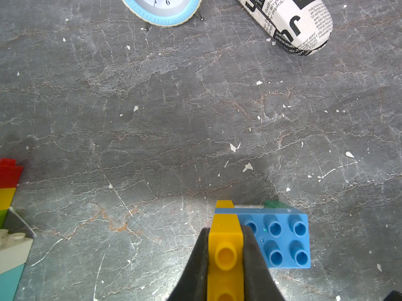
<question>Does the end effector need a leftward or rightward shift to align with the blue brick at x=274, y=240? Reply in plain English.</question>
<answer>I'm going with right.</answer>
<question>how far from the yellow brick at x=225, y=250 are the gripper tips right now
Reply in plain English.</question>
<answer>That's about 28 millimetres.</answer>
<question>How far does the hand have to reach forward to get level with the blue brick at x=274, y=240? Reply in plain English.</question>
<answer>Still 9 millimetres.</answer>
